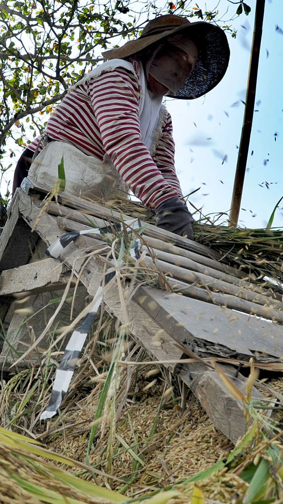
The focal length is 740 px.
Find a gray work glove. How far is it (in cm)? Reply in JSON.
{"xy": [175, 217], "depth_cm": 237.1}
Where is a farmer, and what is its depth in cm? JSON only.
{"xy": [131, 119], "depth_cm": 240.5}
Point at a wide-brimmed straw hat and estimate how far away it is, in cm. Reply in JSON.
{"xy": [203, 42], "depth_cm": 280.4}
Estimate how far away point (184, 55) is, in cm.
268.6
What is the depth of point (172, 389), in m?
1.780
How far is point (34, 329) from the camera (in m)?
2.386
